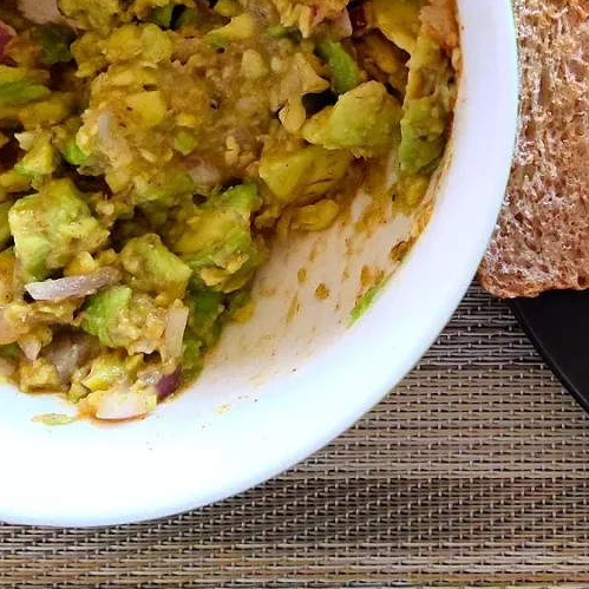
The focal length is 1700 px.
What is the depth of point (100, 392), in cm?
35.8
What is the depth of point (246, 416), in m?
0.34
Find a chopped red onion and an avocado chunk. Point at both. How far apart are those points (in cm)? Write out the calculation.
Chopped red onion: at (72, 286), depth ~ 35.9 cm
Avocado chunk: at (425, 106), depth ~ 34.6 cm
Gap across the image ~ 8.4 cm
Depth gap = 35.9 - 34.6 = 1.3 cm
Distance = sqrt(gap across the image**2 + depth gap**2) = sqrt(8.4**2 + 1.3**2) = 8.5 cm
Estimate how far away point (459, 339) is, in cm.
43.4
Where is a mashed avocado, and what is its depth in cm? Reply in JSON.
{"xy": [146, 109], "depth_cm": 36.3}
